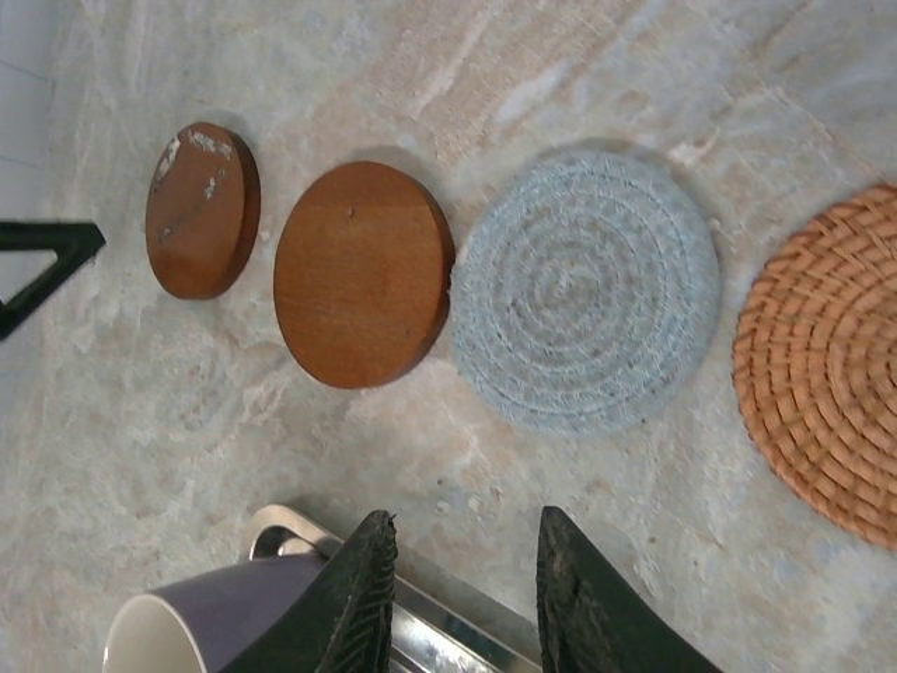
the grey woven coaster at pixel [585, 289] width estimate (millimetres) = 101
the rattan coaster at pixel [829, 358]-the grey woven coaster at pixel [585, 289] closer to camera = rattan coaster
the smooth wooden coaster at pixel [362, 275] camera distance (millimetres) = 258
